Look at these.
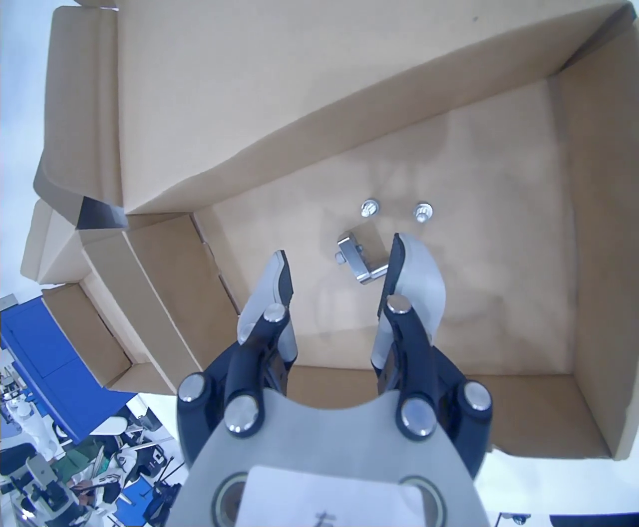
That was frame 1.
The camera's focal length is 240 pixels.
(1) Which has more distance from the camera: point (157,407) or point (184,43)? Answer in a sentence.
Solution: Of point (184,43) and point (157,407), the camera is farther from point (157,407).
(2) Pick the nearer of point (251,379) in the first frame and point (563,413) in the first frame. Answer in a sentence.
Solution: For point (251,379) in the first frame versus point (563,413) in the first frame, closer to the camera is point (251,379) in the first frame.
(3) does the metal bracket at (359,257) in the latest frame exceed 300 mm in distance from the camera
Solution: no
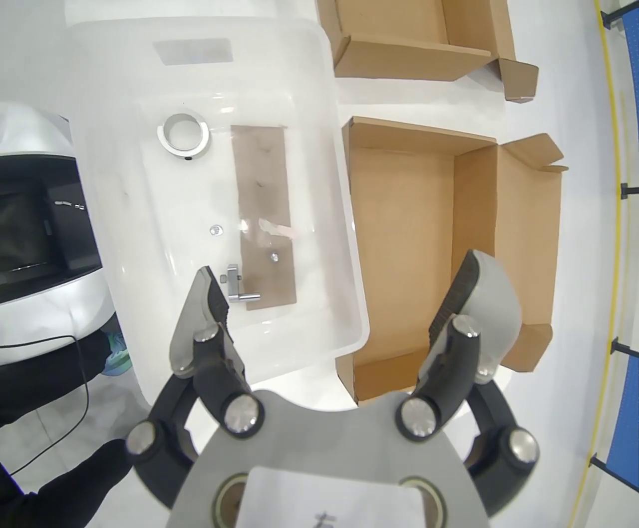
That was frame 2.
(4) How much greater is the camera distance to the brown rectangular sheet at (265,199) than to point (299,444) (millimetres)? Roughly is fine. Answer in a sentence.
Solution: The depth offset of the brown rectangular sheet at (265,199) relative to point (299,444) is 228 mm.
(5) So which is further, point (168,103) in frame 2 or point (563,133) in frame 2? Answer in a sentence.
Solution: As for point (168,103) in frame 2 and point (563,133) in frame 2, the farther away is point (563,133) in frame 2.
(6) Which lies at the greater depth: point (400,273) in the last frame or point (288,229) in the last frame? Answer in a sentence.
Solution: Looking at point (400,273) in the last frame and point (288,229) in the last frame, the one further back is point (400,273) in the last frame.
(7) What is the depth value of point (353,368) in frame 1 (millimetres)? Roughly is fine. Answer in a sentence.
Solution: Along the camera's viewing axis, point (353,368) in frame 1 is 238 mm out.
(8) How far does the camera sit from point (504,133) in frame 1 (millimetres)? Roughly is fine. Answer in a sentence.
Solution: The range from the camera to point (504,133) in frame 1 is 134 mm.
